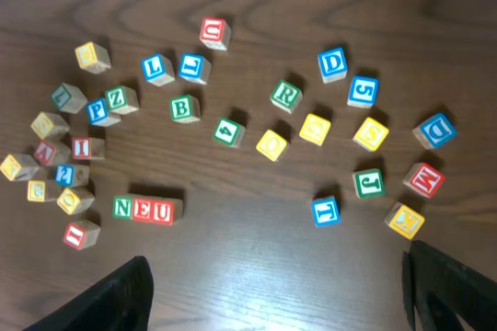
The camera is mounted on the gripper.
**Question:** If a tape measure were stretched from the yellow block @ <316, 124> to the blue-lettered cube @ <156, 64>, which way would it unroll in the image, left or right?
**Answer:** left

**Question:** If something struck the blue-lettered cube @ <156, 64> on its right as seen in the photo, would the blue-lettered cube @ <156, 64> move toward the edge or the middle of the frame?
**Answer:** the edge

**Question:** Which of the blue-lettered cube @ <156, 64> or the yellow block @ <316, 124> has the larger y coordinate if y increases upward in the image?
**Answer:** the blue-lettered cube

**Question:** After applying np.flipud to the image, which would appear higher, the blue-lettered cube @ <156, 64> or the yellow block @ <316, 124>?
**Answer:** the yellow block

